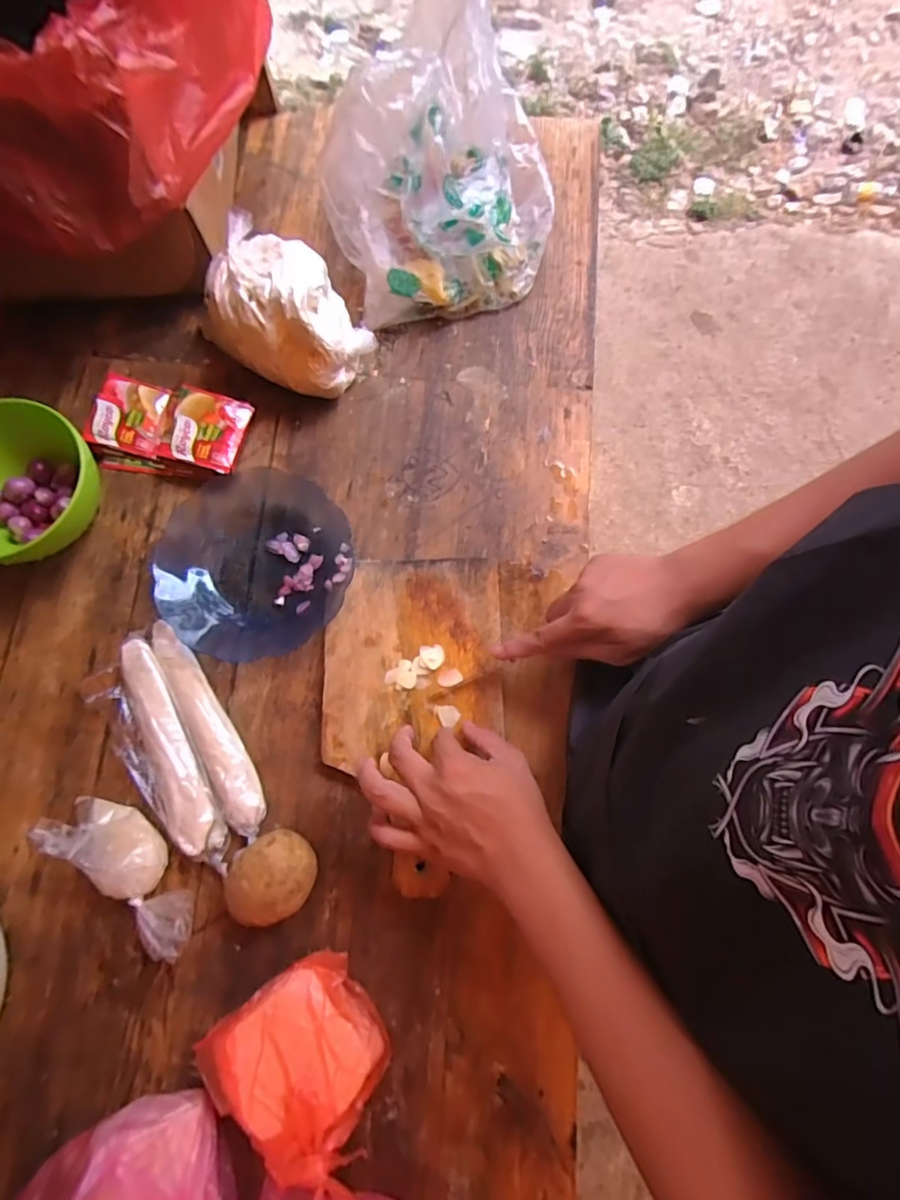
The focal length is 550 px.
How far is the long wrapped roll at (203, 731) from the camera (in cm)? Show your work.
Edges: (162, 620), (256, 837)
Physical size ≈ 21.6 cm
Apparent size = √((256 - 162)² + (837 - 620)²) = 236 px
Depth = focal length × physical size / apparent size = 550 × 21.6 / 236 = 50.3 cm
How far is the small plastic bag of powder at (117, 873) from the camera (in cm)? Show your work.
Edges: (40, 821), (180, 955)
Physical size ≈ 15.9 cm
Apparent size = √((180 - 40)² + (955 - 821)²) = 194 px
Depth = focal length × physical size / apparent size = 550 × 15.9 / 194 = 45.1 cm
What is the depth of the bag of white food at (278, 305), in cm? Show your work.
Edges: (208, 269), (375, 351)
Physical size ≈ 18.6 cm
Apparent size = √((375 - 208)² + (351 - 269)²) = 186 px
Depth = focal length × physical size / apparent size = 550 × 18.6 / 186 = 55.0 cm
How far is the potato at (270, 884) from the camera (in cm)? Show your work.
Edges: (270, 831), (270, 926)
Physical size ≈ 8.0 cm
Apparent size = 926 - 831 = 95 px
Depth = focal length × physical size / apparent size = 550 × 8.0 / 95 = 46.3 cm
